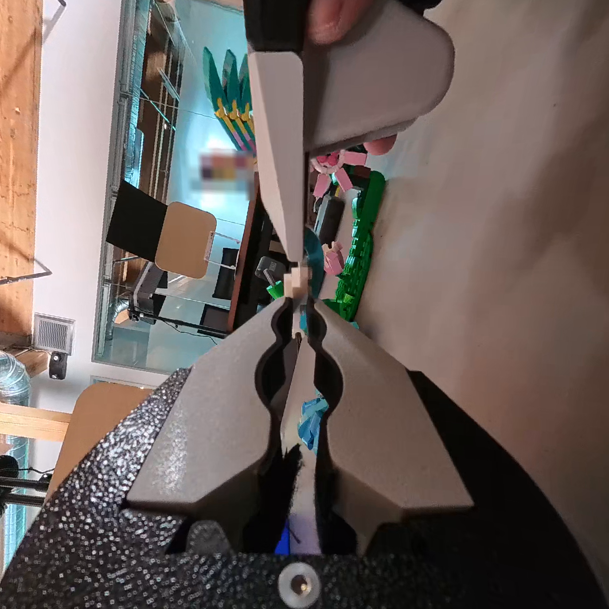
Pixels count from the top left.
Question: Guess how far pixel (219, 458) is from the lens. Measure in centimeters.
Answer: about 6.8 centimeters

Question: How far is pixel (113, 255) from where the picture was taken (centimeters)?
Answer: about 395.4 centimeters

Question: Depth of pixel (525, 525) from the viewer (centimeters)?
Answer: about 5.8 centimeters

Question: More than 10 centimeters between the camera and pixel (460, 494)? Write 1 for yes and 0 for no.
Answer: 0

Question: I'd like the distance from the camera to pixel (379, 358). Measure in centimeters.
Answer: about 10.0 centimeters

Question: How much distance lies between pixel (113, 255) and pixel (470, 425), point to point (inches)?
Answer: about 175.8 inches

